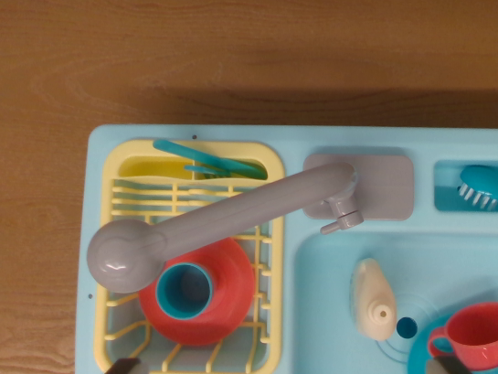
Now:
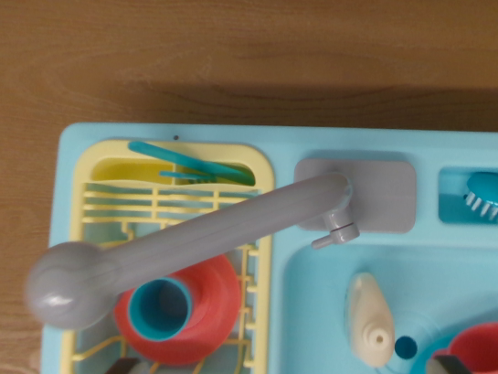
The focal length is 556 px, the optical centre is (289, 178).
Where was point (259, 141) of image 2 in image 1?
[270, 139]
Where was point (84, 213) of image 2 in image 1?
[113, 206]
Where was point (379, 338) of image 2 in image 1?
[383, 313]
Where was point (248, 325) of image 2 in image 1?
[263, 307]
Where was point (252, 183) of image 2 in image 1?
[264, 177]
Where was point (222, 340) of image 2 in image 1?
[238, 323]
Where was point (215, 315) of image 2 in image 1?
[231, 299]
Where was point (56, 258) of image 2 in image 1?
[114, 231]
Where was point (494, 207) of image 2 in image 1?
[485, 196]
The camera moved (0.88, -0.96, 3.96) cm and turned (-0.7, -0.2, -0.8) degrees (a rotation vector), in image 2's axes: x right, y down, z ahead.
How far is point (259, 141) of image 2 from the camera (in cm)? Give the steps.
Match in image 1: (270, 139)
Lens distortion: small
Corrected for the turn = (270, 139) rotated by (0.7, 0.2, 0.8) degrees = (273, 132)
Disparity in x = 273 − 259 = 14 px
Pixels from centre = 273 − 289 = -16 px
Depth = (focal length × move right − pixels from centre × move ahead) ÷ disparity = (556 × 0.88 − (-16) × 3.96) ÷ 14 = (489.28 − (-63.36)) ÷ 14 = 552.64 ÷ 14 = 39.5 cm
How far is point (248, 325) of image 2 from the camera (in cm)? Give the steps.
Match in image 1: (263, 307)
Lens distortion: small
Corrected for the turn = (263, 307) rotated by (0.7, 0.2, 0.8) degrees = (263, 299)
Disparity in y = 299 − 325 = -26 px
Pixels from centre = 299 − 178 = 121 px
Depth = (focal length × move down − pixels from centre × move ahead) ÷ disparity = (556 × (-0.96) − 121 × 3.96) ÷ (-26) = (-533.76 − 479.16) ÷ (-26) = -1012.92 ÷ (-26) = 39.0 cm
